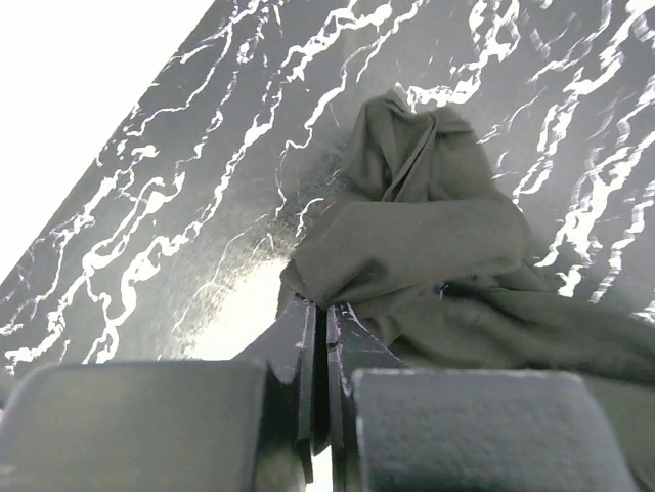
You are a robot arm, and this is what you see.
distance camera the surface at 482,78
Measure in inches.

14.1 in.

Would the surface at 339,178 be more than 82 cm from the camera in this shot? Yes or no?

no

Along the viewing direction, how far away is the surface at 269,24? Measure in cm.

37.2 cm.

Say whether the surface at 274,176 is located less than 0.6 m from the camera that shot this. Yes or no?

yes

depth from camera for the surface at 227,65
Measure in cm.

About 36.9 cm.

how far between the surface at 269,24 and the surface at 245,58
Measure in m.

It comes to 0.041 m.

